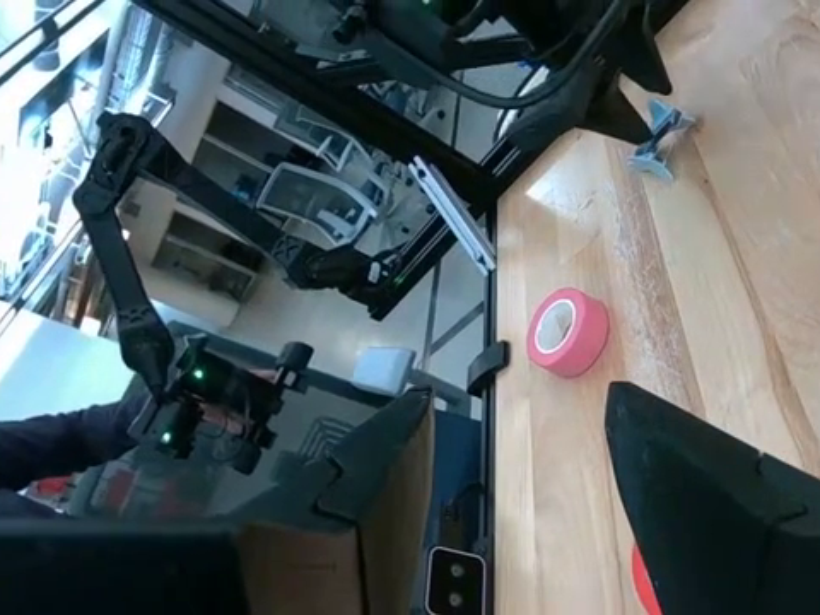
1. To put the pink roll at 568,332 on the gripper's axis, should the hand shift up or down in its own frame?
Down
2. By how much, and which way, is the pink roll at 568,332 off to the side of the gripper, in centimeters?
Right by 6.2 cm
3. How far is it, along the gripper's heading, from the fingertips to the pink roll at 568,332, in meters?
0.263 m
